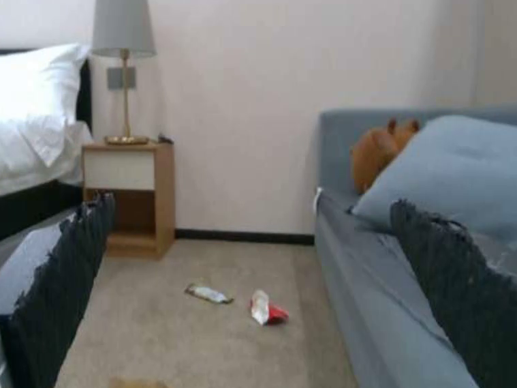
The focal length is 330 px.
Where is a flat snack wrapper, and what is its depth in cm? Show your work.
Location: (209, 294)
Opposite edges: (187, 287), (231, 302)
Size in pixels = sqrt((231 - 187)^2 + (302 - 287)^2) = 46 px
Actual size ≈ 20.2 cm
Depth = focal length * actual size / size in pixels = 330 * 20.2 / 46 = 144.9 cm
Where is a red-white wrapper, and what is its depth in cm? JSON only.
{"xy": [265, 309], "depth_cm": 119.7}
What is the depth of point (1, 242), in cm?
125.3
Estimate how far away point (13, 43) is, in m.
2.022
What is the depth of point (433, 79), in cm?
171.5
